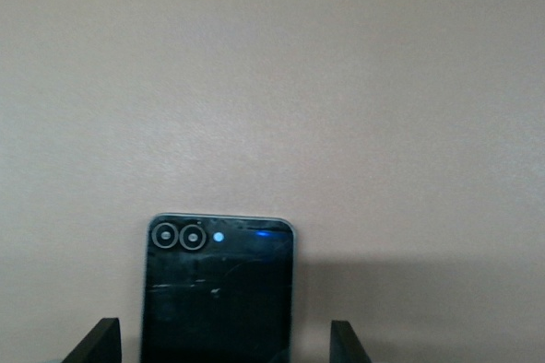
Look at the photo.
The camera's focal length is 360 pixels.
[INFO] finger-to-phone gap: 10 mm
